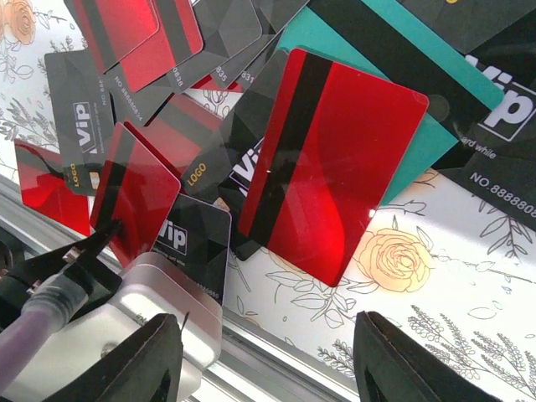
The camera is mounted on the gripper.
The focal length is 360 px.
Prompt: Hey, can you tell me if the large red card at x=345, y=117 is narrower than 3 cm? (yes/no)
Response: no

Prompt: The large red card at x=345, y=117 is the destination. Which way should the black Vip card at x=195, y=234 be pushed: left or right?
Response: right

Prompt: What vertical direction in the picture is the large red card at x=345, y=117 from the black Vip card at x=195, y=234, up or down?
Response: up

